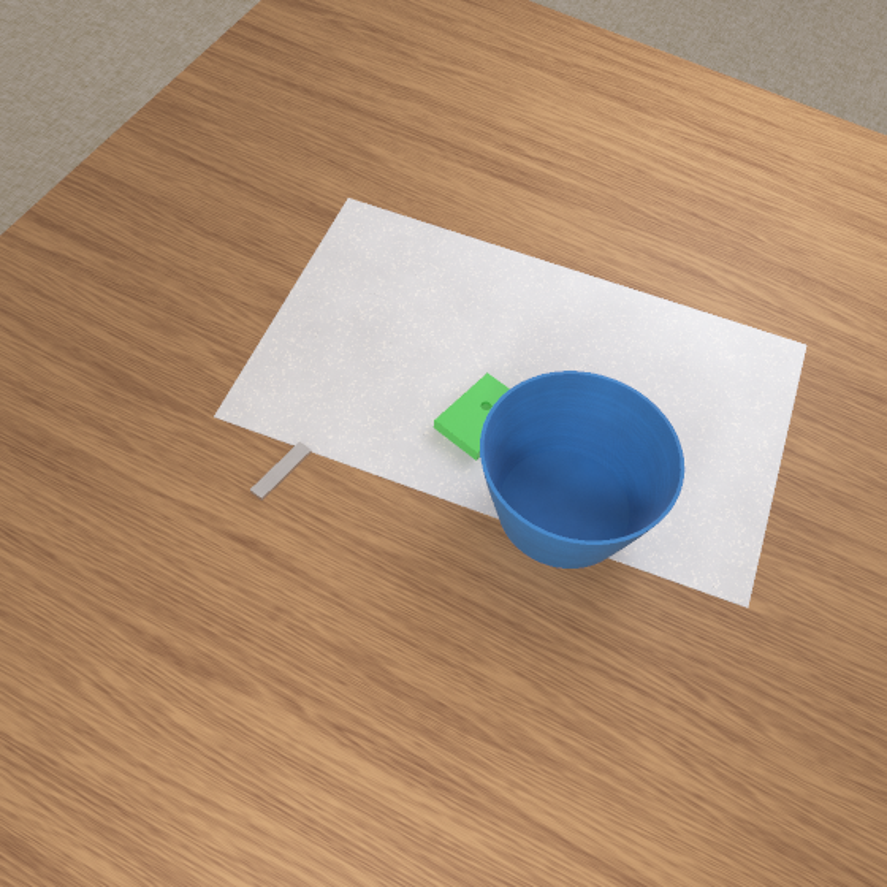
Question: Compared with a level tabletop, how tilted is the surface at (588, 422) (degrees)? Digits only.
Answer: 74

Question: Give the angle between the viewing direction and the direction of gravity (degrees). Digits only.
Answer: 34

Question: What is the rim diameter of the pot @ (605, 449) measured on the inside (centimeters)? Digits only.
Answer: 15.4

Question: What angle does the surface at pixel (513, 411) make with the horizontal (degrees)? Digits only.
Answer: 75

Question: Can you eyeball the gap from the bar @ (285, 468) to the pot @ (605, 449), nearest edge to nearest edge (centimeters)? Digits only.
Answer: 15.6

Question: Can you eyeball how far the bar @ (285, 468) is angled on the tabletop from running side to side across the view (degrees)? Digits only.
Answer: 53

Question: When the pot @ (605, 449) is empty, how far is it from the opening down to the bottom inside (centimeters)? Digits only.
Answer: 8.1

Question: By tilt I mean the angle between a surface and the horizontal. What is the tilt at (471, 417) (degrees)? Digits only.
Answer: 0

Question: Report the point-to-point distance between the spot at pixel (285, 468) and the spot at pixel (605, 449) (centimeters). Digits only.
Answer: 27.3

